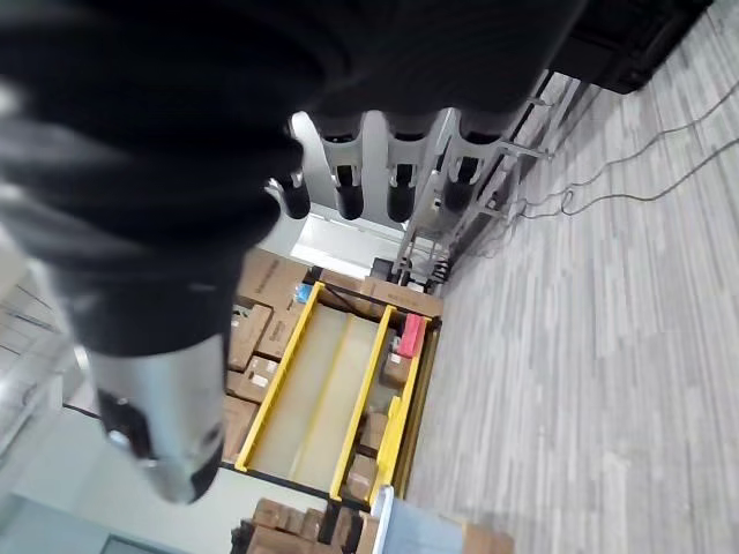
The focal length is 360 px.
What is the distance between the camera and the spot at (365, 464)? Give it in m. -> It's roughly 2.633 m from the lens.
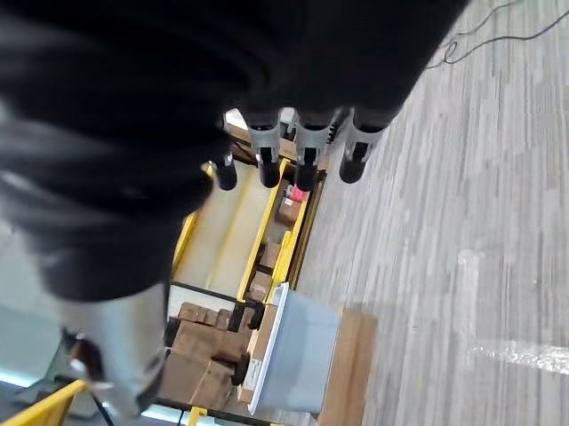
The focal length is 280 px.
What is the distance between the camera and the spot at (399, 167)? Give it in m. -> It's roughly 1.497 m from the lens.
